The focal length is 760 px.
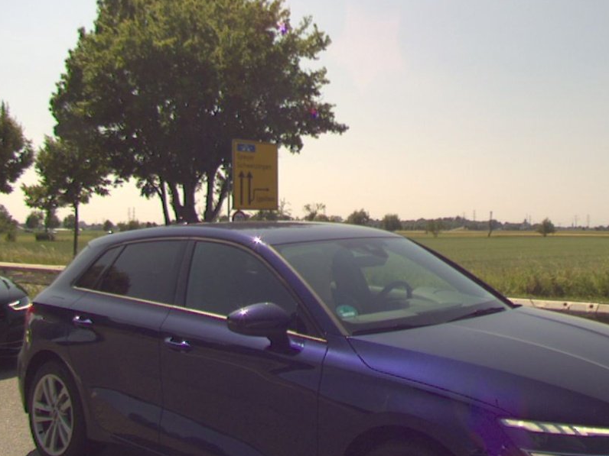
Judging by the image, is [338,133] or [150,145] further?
[150,145]

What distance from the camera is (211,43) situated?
2778 centimetres

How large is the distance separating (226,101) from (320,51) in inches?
170

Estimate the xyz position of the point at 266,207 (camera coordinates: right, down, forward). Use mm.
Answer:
(-1294, -687, 25936)

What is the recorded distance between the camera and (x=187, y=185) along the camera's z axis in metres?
30.8

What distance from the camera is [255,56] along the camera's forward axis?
2924 centimetres

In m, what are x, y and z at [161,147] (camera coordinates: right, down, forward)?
(-5.44, -3.00, 29.09)

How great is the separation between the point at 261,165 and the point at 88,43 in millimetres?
8678

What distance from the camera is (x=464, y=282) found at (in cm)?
428

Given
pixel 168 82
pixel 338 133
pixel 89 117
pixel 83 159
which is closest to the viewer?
pixel 168 82

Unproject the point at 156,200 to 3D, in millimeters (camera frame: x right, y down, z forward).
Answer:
(-6697, -1215, 34826)

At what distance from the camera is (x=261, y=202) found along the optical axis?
25818 millimetres

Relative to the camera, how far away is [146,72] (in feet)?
91.6

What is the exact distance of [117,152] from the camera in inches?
1345

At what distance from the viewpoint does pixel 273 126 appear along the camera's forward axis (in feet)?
90.8

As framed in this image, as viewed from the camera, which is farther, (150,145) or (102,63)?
(150,145)

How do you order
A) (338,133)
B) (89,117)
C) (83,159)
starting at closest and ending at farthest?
(338,133), (89,117), (83,159)

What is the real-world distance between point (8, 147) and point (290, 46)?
26.9 m

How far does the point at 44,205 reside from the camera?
136 feet

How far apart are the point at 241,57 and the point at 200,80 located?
3.25 m

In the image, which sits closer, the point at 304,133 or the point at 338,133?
the point at 338,133

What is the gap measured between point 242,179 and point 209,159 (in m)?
4.59

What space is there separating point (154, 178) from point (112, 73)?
15.2ft
